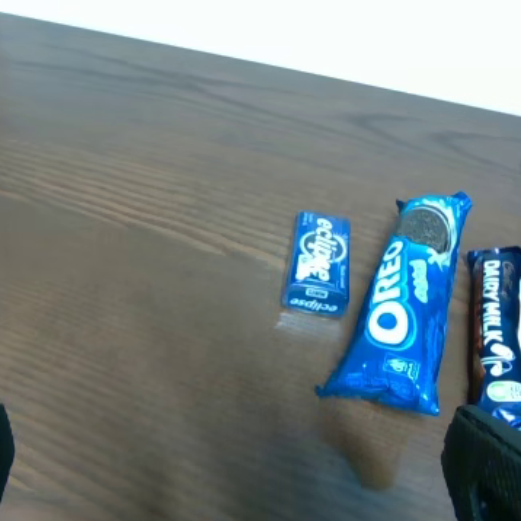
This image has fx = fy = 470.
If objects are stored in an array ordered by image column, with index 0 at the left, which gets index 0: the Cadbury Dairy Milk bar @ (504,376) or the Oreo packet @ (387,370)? The Oreo packet
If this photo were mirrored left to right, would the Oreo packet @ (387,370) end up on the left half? Yes
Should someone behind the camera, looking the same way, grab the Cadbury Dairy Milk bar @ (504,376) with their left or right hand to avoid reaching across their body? Right
